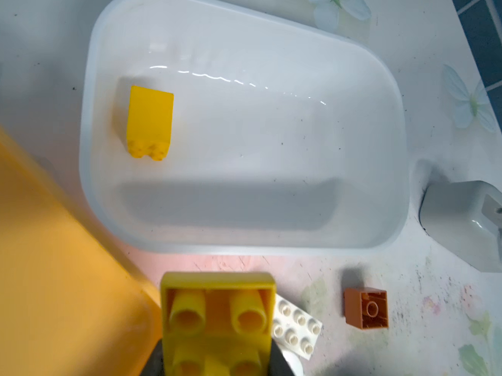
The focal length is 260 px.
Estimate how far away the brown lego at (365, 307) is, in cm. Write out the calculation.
True span ≈ 4.1 cm
Edges: (344, 308), (387, 307)
Span in pixels = √((387 - 344)² + (308 - 307)²) = 43 px
Depth = focal length × true span / span in pixels = 260 × 4.1 / 43 = 24.8 cm
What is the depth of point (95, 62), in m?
0.152
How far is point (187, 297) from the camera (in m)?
0.069
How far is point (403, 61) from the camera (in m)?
0.329
